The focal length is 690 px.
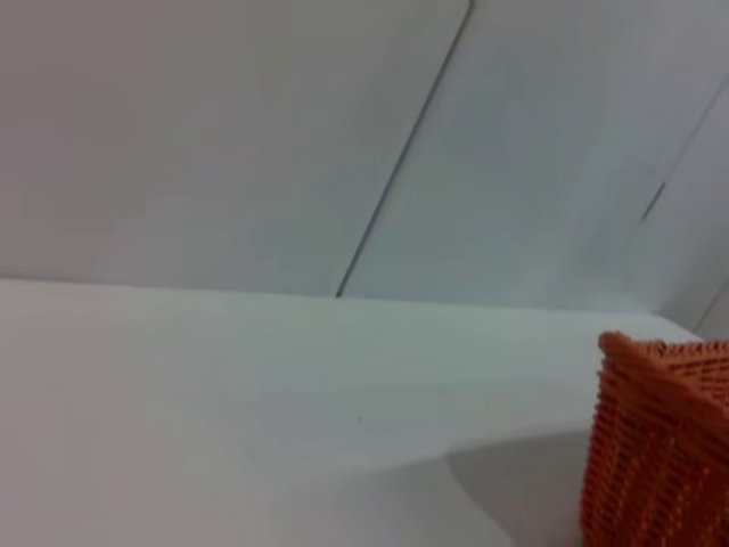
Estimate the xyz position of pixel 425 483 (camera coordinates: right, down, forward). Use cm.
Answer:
(3.1, 9.4, 31.6)

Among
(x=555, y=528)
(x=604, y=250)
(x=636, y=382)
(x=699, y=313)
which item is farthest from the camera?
(x=699, y=313)

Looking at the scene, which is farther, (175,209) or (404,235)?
(404,235)

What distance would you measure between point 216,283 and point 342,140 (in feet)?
0.37

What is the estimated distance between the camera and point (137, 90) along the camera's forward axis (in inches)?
12.46

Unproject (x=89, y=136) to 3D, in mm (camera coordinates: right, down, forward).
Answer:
(-120, -63, 315)

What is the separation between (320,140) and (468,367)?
185 millimetres

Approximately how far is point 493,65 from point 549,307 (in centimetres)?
32.4

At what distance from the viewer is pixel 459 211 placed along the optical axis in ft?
1.71

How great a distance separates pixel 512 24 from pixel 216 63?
21.0 cm

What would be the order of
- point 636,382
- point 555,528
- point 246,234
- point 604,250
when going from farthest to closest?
point 604,250 > point 246,234 > point 555,528 > point 636,382

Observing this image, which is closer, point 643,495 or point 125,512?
point 125,512

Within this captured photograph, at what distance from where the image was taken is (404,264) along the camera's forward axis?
0.52 meters

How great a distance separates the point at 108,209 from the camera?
0.34 meters

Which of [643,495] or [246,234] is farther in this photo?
[246,234]

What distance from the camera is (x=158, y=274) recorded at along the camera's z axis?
38.1 centimetres

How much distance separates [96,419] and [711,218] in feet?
2.57

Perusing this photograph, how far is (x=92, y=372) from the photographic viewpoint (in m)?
0.29

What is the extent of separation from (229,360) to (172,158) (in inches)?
4.11

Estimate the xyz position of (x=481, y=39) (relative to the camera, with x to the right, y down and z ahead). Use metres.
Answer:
(0.078, -0.148, 0.436)

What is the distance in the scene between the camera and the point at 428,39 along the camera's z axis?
40.9 cm

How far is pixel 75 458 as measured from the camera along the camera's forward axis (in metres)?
0.24

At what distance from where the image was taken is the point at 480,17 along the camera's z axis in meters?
0.43
